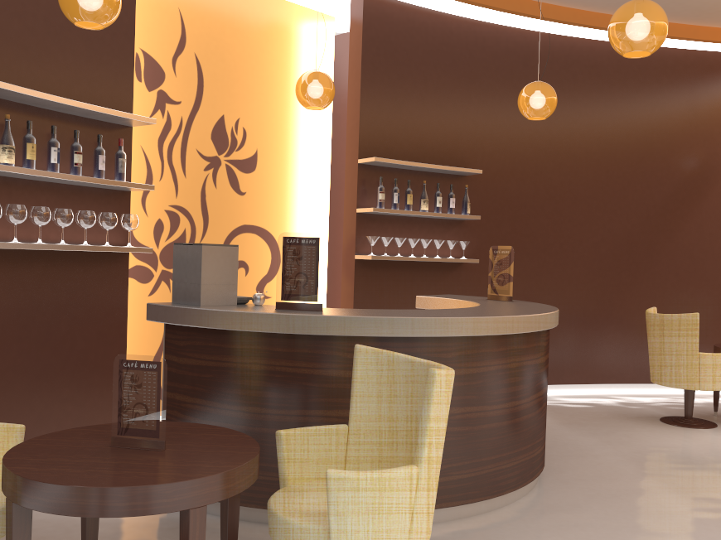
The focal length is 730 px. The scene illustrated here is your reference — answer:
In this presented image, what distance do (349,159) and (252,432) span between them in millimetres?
3550

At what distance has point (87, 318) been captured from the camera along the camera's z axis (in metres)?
4.88

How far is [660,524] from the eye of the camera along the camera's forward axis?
395cm

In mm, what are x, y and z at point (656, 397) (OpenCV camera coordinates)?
(3152, 1362, 7767)

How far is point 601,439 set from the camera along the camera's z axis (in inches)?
230

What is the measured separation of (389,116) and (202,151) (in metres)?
1.75

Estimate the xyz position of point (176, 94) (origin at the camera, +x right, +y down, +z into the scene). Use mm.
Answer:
(-1550, -1474, 6208)

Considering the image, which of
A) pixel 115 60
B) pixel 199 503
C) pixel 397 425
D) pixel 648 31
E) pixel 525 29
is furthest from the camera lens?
pixel 525 29

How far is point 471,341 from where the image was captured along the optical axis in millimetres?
3906

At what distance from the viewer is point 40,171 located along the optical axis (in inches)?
167

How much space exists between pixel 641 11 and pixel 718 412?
4778 millimetres

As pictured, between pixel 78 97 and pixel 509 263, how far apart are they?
319cm

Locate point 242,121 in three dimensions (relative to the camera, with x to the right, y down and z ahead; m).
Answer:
(-1.07, -1.35, 6.68)

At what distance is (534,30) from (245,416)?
5.77 m

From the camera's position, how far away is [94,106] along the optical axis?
15.0 ft

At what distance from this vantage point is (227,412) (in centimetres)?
382

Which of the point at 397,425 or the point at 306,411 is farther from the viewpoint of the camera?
the point at 306,411

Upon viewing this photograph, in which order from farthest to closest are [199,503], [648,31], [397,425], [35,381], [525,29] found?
[525,29] → [35,381] → [648,31] → [397,425] → [199,503]

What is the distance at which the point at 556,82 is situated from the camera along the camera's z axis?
25.3 ft

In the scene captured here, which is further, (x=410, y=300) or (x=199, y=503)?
(x=410, y=300)

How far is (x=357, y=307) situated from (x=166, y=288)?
170cm

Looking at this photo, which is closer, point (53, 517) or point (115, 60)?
point (53, 517)

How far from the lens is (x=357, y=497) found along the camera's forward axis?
245 cm
